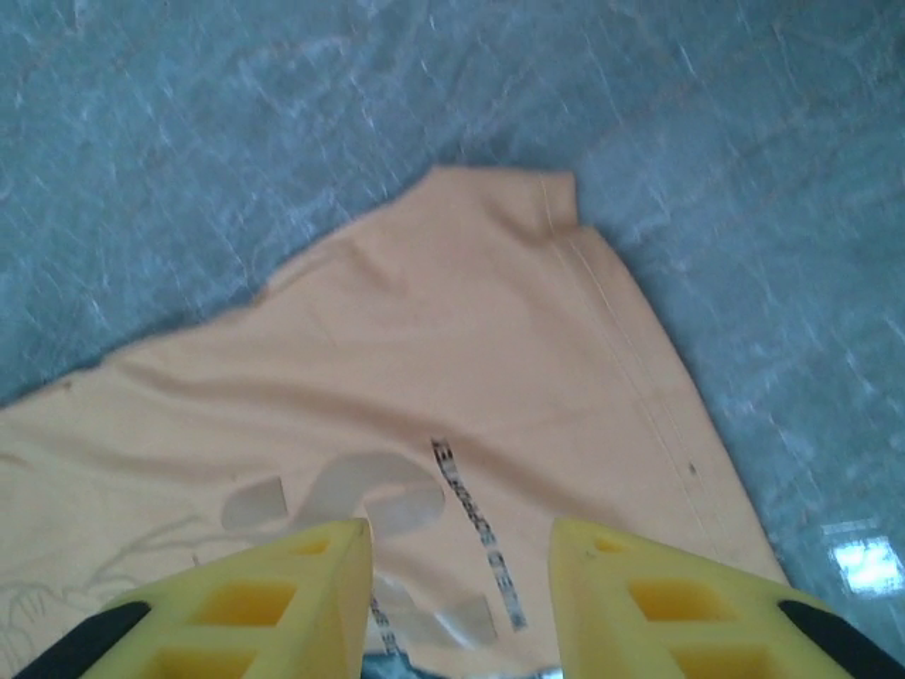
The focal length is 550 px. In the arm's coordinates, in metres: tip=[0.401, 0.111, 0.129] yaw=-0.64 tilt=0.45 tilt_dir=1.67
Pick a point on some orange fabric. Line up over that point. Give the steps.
Orange fabric: pixel (457, 375)
Going straight down, the gripper lands at: (555, 398)
Error right in the picture ≈ -0.036 m
Error up in the picture ≈ 0.005 m
Picture right, in the arm's axes = (cos(yaw), sin(yaw)) = (cos(-0.64), sin(-0.64)) = (0.802, -0.597)
Picture up, in the arm's axes = (-sin(yaw), cos(yaw)) = (0.597, 0.802)
Move = error right * picture right + error up * picture up = -0.036 * (0.802, -0.597) + 0.005 * (0.597, 0.802) = (-0.026, 0.026) m
Goal = tip + move = (0.401, 0.111) + (-0.026, 0.026) = (0.375, 0.137) m
Length of the move = sqrt((-0.026)^2 + 0.026^2) = 0.037 m
Already lined up (within 0.02 m)? 0.037 >= 0.02, so no
